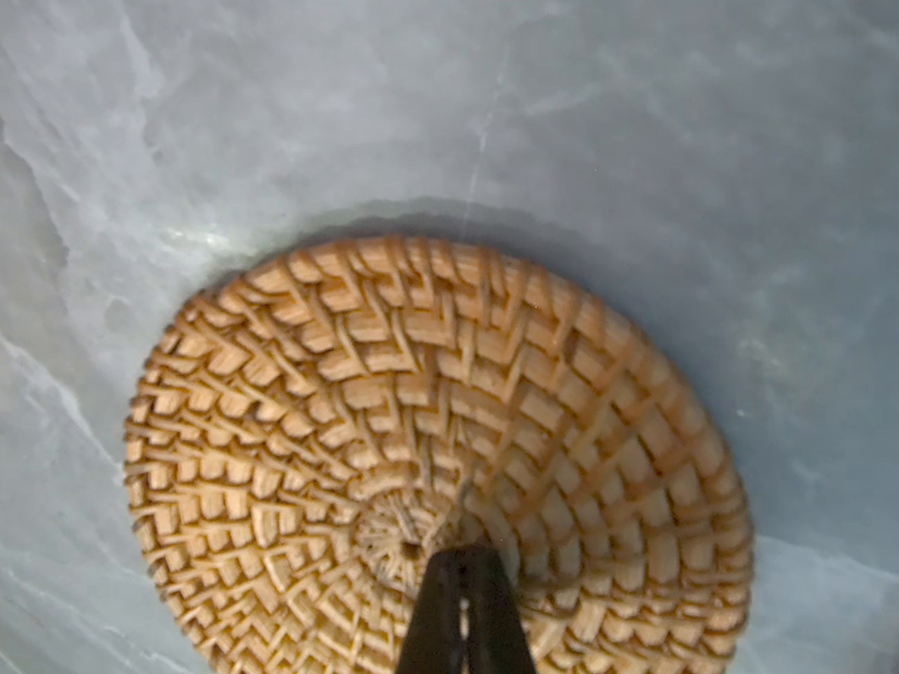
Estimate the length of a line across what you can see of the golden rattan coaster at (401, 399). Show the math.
Actual size ≈ 10.5 cm
Edges: (127, 485), (748, 517)
Size in pixels = √((748 - 127)² + (517 - 485)²) = 622 px
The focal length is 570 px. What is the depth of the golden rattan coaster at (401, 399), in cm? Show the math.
Depth = focal length · actual size / size in pixels = 570 · 10.5 / 622 = 9.6 cm
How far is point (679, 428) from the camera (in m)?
0.082
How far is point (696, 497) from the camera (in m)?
0.084
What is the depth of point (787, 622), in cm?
9.4
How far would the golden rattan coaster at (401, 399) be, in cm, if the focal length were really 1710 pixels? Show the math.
Depth = focal length · actual size / size in pixels = 1710 · 10.5 / 622 = 28.9 cm
